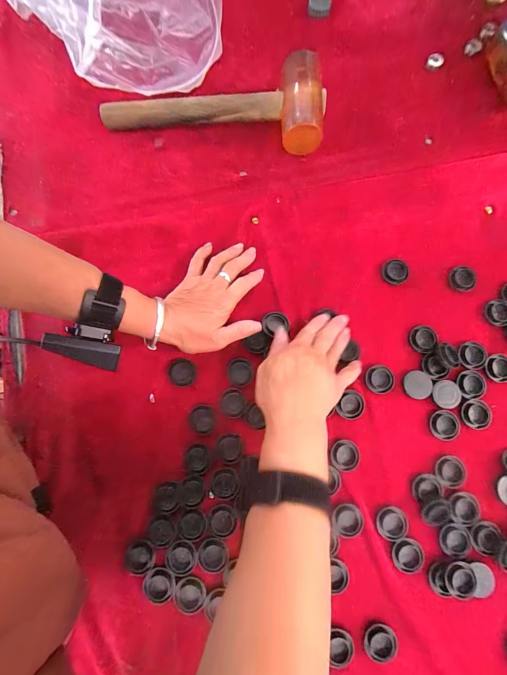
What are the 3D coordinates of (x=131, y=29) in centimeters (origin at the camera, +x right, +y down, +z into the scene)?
(-18.0, -45.3, 40.9)

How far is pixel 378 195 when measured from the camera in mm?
366

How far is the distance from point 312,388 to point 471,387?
0.21m

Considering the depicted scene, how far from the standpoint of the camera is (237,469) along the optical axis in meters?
0.31

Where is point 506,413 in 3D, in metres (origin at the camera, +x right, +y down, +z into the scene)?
(0.295, 0.089, 0.324)

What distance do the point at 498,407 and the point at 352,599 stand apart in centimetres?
26.9

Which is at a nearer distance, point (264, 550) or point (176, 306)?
point (264, 550)

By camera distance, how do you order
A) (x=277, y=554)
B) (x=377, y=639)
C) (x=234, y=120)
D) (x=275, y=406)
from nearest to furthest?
(x=277, y=554)
(x=275, y=406)
(x=377, y=639)
(x=234, y=120)

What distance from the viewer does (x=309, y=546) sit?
0.19 metres

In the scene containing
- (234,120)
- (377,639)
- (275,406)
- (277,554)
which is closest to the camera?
(277,554)

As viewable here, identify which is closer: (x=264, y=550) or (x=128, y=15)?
(x=264, y=550)

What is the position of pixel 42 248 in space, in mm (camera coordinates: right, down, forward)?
(-179, -76, 237)

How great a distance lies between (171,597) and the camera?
0.956 ft

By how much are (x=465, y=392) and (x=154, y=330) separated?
1.195 ft

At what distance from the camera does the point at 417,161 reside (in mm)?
382

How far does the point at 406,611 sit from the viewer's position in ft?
0.96

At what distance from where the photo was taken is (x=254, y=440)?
0.31 m

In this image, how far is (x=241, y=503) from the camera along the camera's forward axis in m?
0.30

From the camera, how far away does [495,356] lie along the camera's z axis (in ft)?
1.09

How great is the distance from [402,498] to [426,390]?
12.5 cm

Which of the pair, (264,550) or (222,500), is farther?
(222,500)

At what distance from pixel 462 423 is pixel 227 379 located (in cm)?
27.7

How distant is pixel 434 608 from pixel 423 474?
12.9 cm
